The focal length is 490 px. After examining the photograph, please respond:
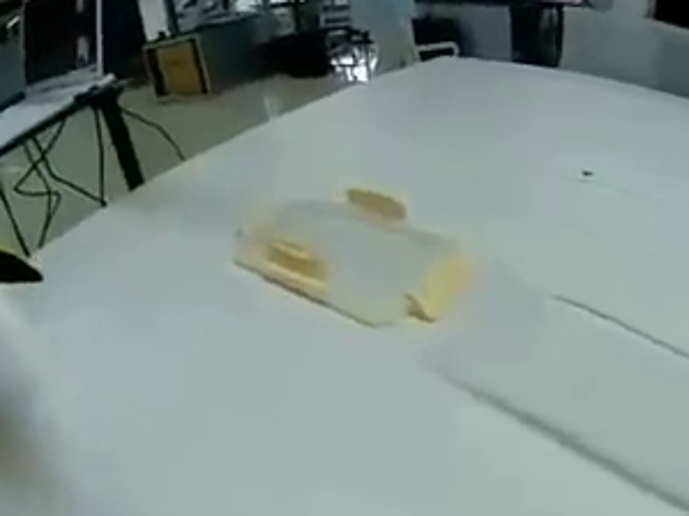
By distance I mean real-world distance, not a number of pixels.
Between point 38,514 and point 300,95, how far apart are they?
3.959m

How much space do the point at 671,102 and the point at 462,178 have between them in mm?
637

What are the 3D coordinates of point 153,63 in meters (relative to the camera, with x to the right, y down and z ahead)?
(-2.016, -2.155, 4.637)

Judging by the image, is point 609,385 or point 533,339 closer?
point 609,385

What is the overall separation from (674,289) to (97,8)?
75.0 centimetres

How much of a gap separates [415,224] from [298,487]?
263 millimetres

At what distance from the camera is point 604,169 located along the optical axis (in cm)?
49.6

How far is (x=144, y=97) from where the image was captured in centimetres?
520.9

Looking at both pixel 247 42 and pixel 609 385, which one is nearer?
pixel 609 385

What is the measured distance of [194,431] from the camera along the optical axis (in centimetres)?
25.8

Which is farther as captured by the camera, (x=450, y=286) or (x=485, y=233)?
(x=485, y=233)

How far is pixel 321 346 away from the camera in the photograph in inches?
12.11

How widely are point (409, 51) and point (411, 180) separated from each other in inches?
78.76

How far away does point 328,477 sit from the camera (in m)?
0.223

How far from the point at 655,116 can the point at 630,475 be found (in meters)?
0.717

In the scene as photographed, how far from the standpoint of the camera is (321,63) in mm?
4469

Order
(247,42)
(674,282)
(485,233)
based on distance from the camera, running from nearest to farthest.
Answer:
(674,282) < (485,233) < (247,42)

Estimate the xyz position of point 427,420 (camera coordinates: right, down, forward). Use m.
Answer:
(0.045, 0.086, 0.247)

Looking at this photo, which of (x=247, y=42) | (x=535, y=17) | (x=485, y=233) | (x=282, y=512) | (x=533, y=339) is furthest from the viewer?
(x=247, y=42)

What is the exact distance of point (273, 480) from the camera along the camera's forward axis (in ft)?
0.740

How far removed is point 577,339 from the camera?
28.0cm

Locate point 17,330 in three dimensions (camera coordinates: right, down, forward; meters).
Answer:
(-0.307, 0.057, 0.376)

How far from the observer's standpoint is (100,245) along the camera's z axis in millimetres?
490
